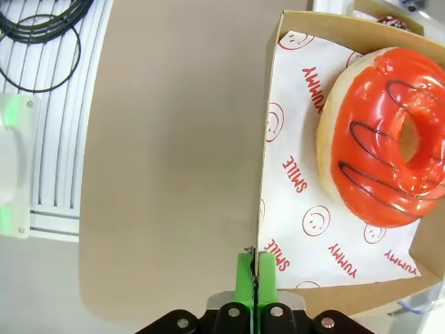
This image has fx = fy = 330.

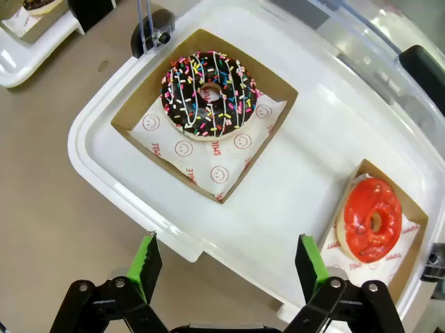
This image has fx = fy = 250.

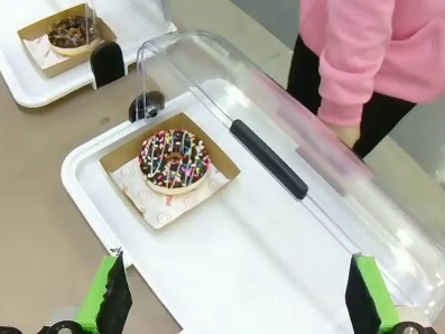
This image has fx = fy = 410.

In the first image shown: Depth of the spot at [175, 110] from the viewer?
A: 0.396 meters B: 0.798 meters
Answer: A
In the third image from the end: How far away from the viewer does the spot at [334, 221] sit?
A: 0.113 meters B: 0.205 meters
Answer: B
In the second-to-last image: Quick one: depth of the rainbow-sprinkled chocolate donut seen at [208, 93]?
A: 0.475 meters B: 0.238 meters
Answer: B
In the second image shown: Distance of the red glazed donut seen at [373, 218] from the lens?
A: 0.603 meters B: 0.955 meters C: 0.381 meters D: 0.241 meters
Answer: D
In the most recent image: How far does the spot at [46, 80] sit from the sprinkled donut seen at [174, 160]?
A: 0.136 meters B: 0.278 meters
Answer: B
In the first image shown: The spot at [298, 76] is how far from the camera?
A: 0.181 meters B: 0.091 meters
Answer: A
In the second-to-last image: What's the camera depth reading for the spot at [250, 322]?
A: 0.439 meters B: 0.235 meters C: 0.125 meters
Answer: B
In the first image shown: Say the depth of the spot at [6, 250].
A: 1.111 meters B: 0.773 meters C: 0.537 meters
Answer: A
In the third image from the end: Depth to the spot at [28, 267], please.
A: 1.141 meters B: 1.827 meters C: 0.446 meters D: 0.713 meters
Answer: A
